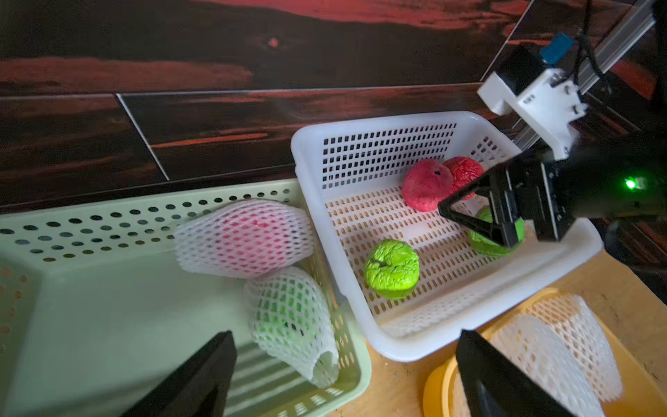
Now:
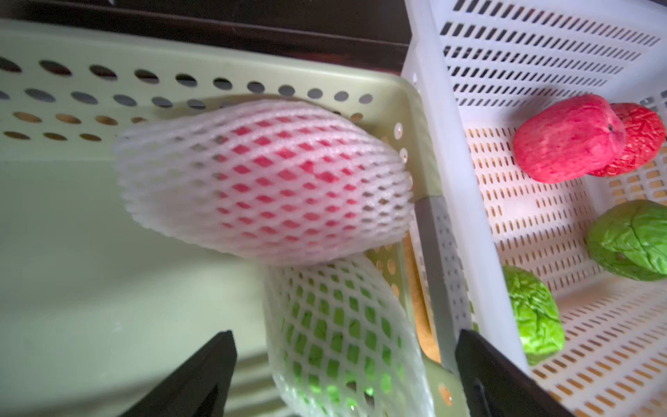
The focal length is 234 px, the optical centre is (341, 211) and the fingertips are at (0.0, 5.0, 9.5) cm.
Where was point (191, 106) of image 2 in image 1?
[204, 213]
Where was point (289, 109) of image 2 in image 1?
[247, 203]
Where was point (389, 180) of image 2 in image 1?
[297, 227]
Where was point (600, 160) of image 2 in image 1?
[438, 191]
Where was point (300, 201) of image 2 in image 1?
[253, 243]
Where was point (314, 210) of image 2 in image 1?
[260, 247]
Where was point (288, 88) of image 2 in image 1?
[247, 195]
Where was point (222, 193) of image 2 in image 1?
[220, 247]
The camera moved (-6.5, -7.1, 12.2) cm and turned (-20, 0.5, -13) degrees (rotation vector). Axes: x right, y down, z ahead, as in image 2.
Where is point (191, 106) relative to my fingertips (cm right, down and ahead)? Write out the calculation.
In image 1: (204, 213)
Lens distortion: small, but non-square pixels can throw off triangulation
Depth ≈ 11.2 cm
Right of the camera ≈ -7.2 cm
Down from the camera ≈ -4.7 cm
Offset = (right, down, depth) − fingertips = (-7.2, -4.7, 11.2) − (0.0, 5.0, 9.5) = (-7.2, -9.7, 1.7) cm
Between the fingers? no
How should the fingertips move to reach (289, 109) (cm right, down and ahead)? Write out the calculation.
In image 1: (247, 203)
Lens distortion: small
Corrected for the turn = (247, 203) rotated by (20, -0.5, 13) degrees = (250, 93)
Parallax in x = 250 − 289 = -39 px
Pixels from centre = 250 − 341 = -91 px
Depth = (focal length × move right − pixels from centre × move ahead) ÷ parallax = (234 × (-6.5) − (-91) × 12.2) ÷ (-39) = (-1521 − (-1110.2)) ÷ (-39) = -410.8 ÷ (-39) = 10.5 cm
Right of the camera ≈ -2.3 cm
Down from the camera ≈ -4.3 cm
Offset = (right, down, depth) − fingertips = (-2.3, -4.3, 10.5) − (0.0, 5.0, 9.5) = (-2.3, -9.3, 1.0) cm
Between the fingers? no
